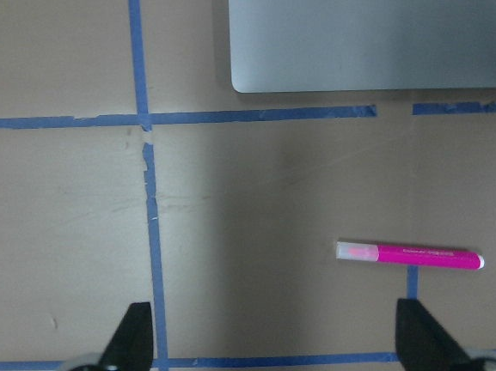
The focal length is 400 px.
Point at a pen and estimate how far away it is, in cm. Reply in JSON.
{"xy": [409, 256], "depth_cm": 36.3}
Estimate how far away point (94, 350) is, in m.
0.39
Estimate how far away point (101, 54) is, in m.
0.35
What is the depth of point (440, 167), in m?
0.36
